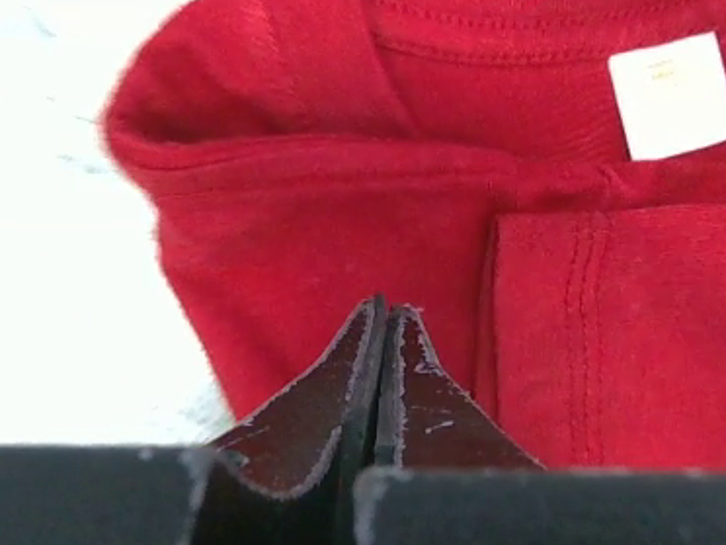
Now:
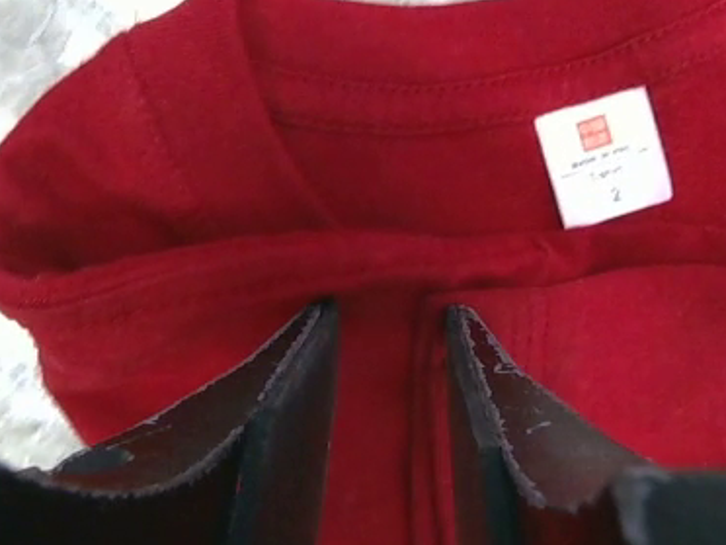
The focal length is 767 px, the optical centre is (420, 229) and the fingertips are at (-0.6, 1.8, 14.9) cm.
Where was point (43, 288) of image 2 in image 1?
[169, 154]
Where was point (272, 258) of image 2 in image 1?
[368, 161]
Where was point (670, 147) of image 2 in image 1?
out of view
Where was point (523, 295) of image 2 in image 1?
[586, 218]
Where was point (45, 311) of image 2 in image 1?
[169, 173]
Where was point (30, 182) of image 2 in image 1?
[166, 74]
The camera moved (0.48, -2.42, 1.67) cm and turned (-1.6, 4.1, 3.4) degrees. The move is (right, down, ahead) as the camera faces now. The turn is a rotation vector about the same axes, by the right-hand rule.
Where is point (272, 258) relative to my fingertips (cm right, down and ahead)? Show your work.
In image 1: (368, 161)
Lens distortion: small
With the camera's turn undone = (368, 161) rotated by (1.6, -4.1, -3.4) degrees = (308, 144)
Parallax in y = 144 - 258 = -114 px
Pixels from centre = 144 - 229 = -85 px
Depth = (focal length * move down - pixels from centre * move ahead) / parallax = (767 * (-2.42) - (-85) * 1.67) / (-114) = (-1856.14 - (-141.95)) / (-114) = -1714.19 / (-114) = 15.0 cm
Right of the camera = (x - centre x) * depth / focal length = (272 - 420) * 15.0 / 767 = -2.9 cm
Down from the camera = (y - centre y) * depth / focal length = (258 - 229) * 15.0 / 767 = 0.6 cm
From the fingertips = (right, down, depth) - fingertips = (-2.9, 0.6, 15.0) - (-0.6, 1.8, 14.9) = (-2.3, -1.2, 0.1) cm
Between the fingers? maybe
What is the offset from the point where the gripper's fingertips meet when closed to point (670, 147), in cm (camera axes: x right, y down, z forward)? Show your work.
In image 1: out of view, so can't triangulate
Depth by eye ~ 17.0 cm
Right of the camera = (x - centre x) * depth / focal length = (670 - 420) * 17.0 / 767 = 5.5 cm
Down from the camera = (y - centre y) * depth / focal length = (147 - 229) * 17.0 / 767 = -1.8 cm
From the fingertips = (right, down, depth) - fingertips = (5.5, -1.8, 17.0) - (-0.6, 1.8, 14.9) = (6.1, -3.6, 2.1) cm
Between the fingers? no
